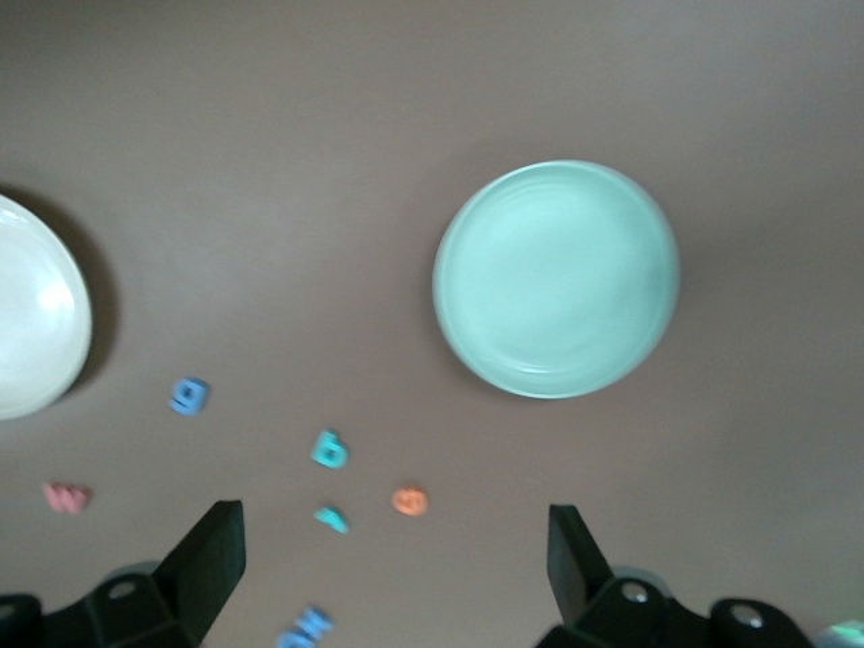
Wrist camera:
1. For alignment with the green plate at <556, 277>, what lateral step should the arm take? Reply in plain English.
Just about 11.8 cm right.
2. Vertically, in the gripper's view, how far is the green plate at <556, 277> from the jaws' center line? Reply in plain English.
It's 6.8 cm up.
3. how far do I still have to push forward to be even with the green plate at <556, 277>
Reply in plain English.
The green plate at <556, 277> is 29.5 cm ahead.
